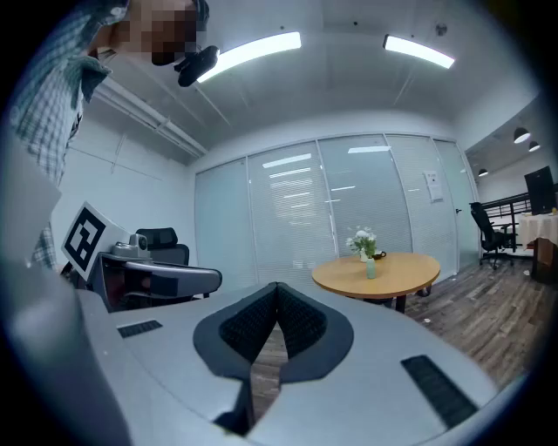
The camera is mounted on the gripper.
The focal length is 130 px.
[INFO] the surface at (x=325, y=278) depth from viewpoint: 0.84m.
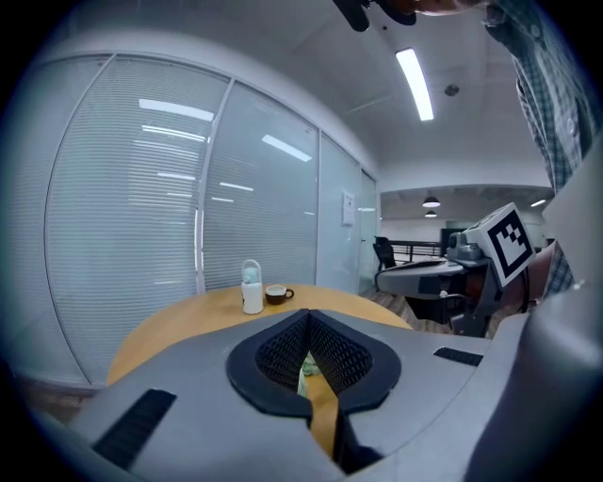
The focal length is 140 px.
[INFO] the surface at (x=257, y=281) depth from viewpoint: 0.53m.
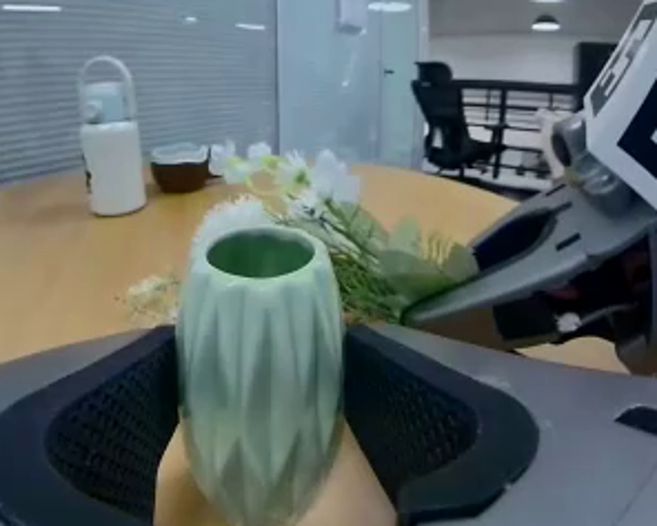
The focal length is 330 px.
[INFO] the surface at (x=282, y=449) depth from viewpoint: 0.09m.
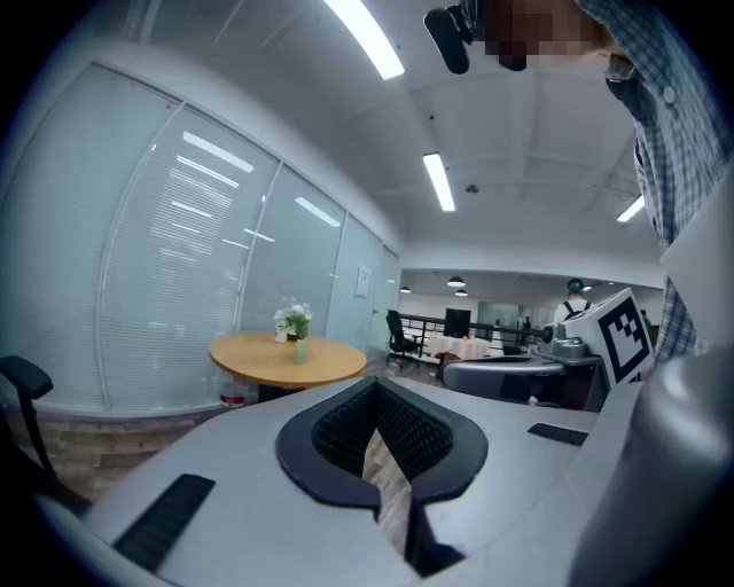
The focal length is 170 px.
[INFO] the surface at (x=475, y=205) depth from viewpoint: 3.19m.
